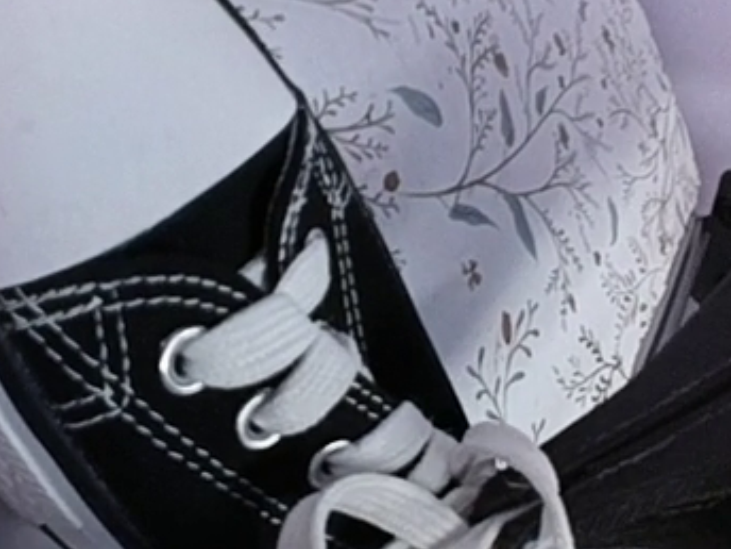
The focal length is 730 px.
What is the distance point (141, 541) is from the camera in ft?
0.302

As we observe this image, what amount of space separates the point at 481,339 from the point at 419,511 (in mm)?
119

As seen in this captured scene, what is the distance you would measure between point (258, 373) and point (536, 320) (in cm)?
18.0

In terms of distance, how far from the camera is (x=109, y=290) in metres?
0.083

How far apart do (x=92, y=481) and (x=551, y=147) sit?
25.6 centimetres

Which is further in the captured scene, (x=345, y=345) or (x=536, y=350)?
(x=536, y=350)

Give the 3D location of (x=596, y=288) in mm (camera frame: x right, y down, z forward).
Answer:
(103, 6, 313)

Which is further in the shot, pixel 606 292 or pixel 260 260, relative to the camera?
pixel 606 292

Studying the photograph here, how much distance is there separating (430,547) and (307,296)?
0.046m

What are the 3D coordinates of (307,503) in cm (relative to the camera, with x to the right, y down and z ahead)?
(-0.8, 3.3, 10.1)

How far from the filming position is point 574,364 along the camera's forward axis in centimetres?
28.1

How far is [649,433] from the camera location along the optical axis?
4.56 inches

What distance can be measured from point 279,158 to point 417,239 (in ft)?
0.312

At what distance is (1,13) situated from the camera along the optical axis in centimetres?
7.7

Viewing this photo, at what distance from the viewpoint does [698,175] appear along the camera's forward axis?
0.550 m

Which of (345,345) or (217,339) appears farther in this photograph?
(345,345)

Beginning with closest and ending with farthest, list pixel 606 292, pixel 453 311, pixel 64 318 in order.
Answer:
pixel 64 318
pixel 453 311
pixel 606 292

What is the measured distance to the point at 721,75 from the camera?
555mm

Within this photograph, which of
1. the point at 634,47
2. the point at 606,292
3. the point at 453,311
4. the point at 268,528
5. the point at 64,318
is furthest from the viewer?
the point at 634,47

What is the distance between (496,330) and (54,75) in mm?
178

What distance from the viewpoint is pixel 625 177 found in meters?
0.381

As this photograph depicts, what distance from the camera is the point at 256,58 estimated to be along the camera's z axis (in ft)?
0.393

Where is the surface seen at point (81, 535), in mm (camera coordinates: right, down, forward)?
(-40, 37, 93)
